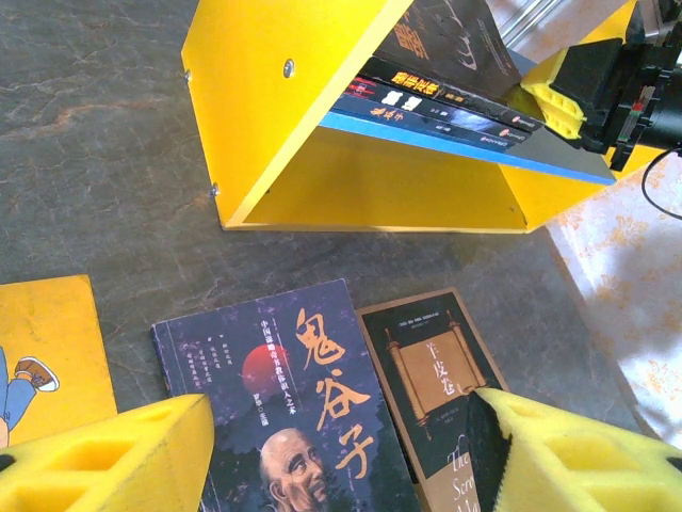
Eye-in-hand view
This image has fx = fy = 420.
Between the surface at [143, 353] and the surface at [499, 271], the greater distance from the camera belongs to the surface at [499, 271].
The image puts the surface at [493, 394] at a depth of 9 cm.
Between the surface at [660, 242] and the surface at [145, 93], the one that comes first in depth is the surface at [145, 93].
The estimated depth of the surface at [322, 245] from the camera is 40 cm.
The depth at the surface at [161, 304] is 29 cm.
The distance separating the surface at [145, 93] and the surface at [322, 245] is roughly 21 cm.
